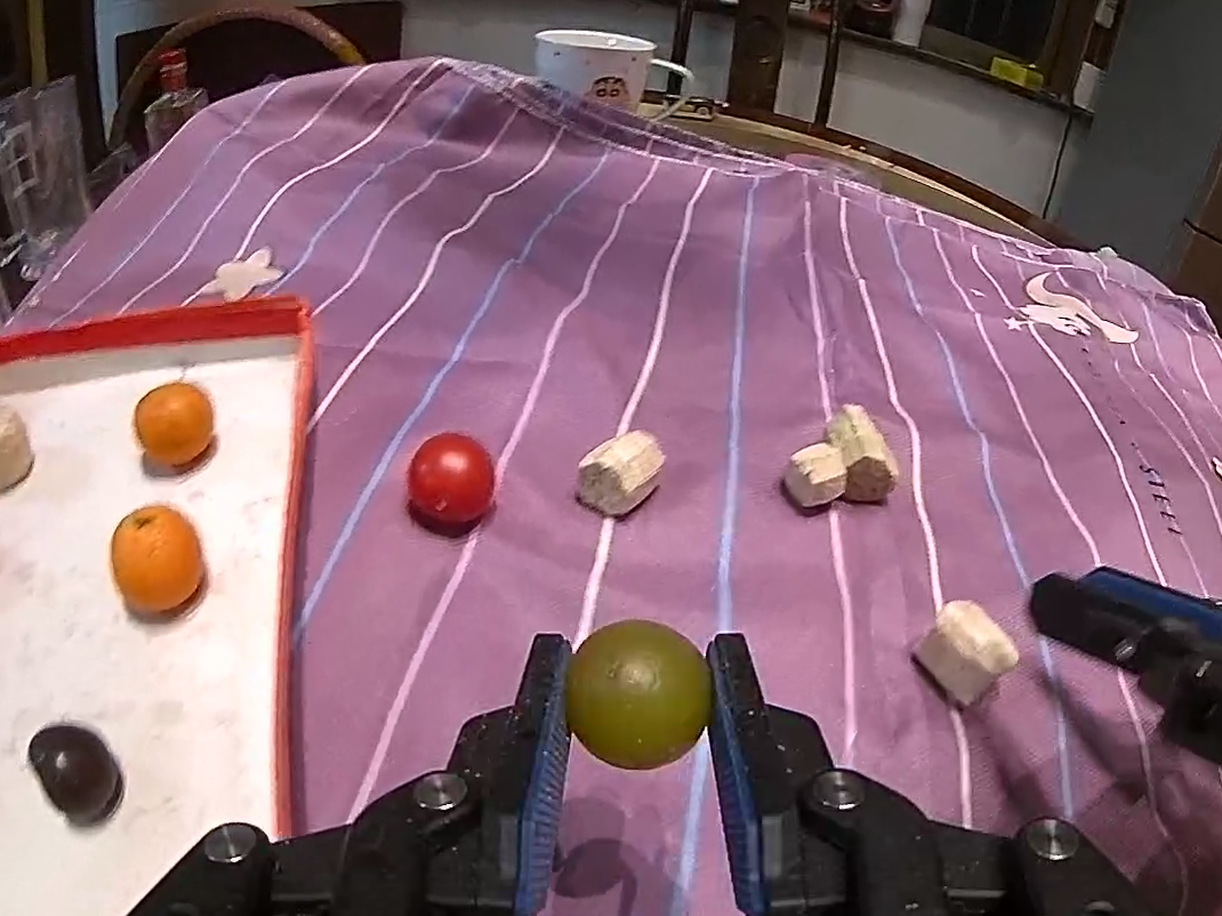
### Is the dark plum more or less of a hazard to an arm working on the right side of the view than to one on the left? Format: JSON
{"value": "less"}

### If the dark plum were pushed sideways until it fit snugly against the green fruit @ (638, 692), which way would it travel in the photo, right or left? Format: JSON
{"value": "right"}

### Consider two claims. First: the red tomato @ (450, 481) is farther from the lens than the dark plum. Second: the dark plum is farther from the lens than the red tomato @ (450, 481). Which one is correct, the first claim or the second claim? Format: JSON
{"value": "the first claim"}

### If two balls were rolled at equal speed straight from the camera, one to the red tomato @ (450, 481) and one to the green fruit @ (638, 692), which object would be hit first, the red tomato @ (450, 481) or the green fruit @ (638, 692)? Format: JSON
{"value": "the green fruit"}

